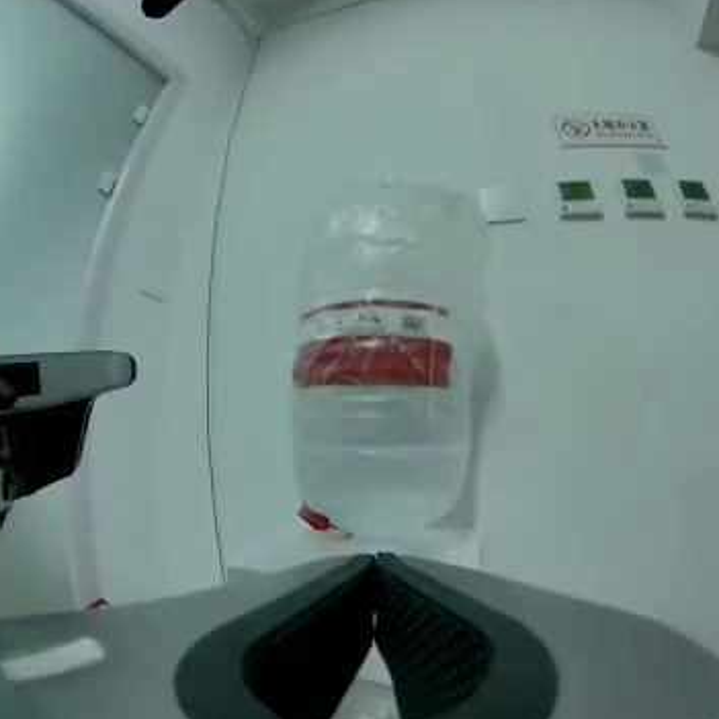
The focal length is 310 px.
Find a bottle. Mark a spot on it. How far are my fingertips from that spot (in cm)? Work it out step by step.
Where the fingertips would meet: pixel (355, 542), depth ≈ 10.7 cm
Bottle: pixel (390, 289), depth ≈ 35.5 cm
Forward = object depth - fingertip depth = 35.5 - 10.7 = 24.8 cm
Right of the fingertips ≈ 2.6 cm
Down from the fingertips ≈ -18.1 cm
Distance = √(forward² + right² + down²) = √(24.8² + 2.6² + (-18.1)²) = 30.8 cm
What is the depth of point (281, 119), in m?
0.849
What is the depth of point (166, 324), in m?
0.882
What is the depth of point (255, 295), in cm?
75.3
